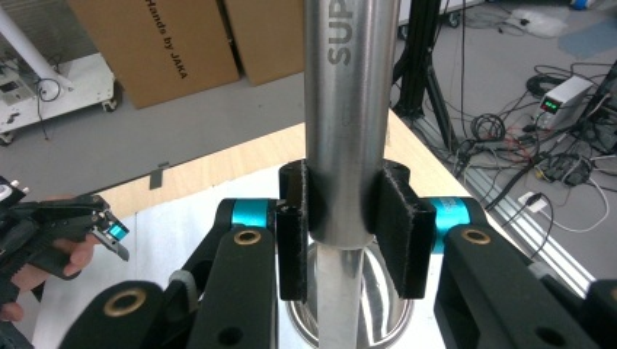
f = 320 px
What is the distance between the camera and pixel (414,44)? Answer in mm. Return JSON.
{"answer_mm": 1244}

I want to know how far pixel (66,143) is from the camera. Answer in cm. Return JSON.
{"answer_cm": 173.9}

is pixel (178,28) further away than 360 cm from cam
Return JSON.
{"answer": false}

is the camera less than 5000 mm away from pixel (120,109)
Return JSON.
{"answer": true}

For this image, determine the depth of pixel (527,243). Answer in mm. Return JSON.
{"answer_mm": 1065}

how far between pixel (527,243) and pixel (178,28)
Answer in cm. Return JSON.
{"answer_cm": 181.4}

